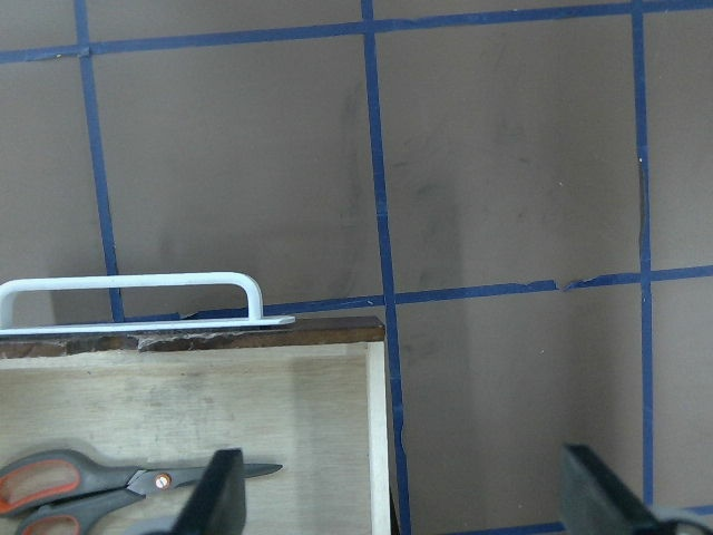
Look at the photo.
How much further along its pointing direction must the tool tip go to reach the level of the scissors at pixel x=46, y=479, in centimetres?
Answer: Around 19cm.
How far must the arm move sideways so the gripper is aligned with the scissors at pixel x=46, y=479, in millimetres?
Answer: Left by 233mm.
